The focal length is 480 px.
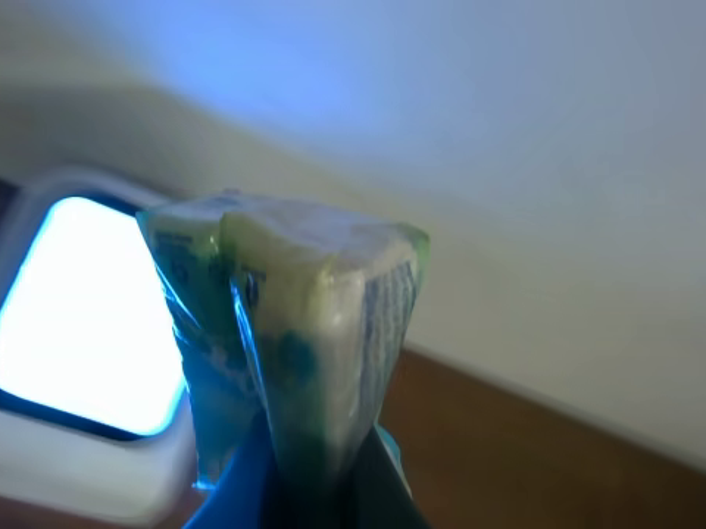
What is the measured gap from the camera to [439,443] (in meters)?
0.31

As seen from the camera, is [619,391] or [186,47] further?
[619,391]

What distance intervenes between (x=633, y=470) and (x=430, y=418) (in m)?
0.19

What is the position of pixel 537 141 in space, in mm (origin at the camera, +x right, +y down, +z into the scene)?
(71, -48, 192)

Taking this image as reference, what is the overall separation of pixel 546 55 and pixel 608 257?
11.7 centimetres

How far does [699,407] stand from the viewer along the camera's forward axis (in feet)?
1.15

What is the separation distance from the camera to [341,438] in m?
0.07

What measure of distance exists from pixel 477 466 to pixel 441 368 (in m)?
0.07

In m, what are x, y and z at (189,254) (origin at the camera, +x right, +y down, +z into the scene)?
(-0.029, -0.002, 0.081)

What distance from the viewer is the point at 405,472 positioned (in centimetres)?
29.0

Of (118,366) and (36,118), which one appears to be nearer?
(118,366)

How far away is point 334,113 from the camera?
0.19 m

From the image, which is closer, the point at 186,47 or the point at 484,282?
the point at 186,47

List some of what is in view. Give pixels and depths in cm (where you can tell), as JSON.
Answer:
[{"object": "small pale green plastic packet", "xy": [283, 294], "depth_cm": 6.5}, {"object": "lit blue-white window", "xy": [63, 331]}]

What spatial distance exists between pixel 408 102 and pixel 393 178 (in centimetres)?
4.1

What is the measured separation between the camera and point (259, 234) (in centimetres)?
7.4

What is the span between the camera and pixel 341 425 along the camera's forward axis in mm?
70

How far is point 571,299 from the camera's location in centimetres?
27.1
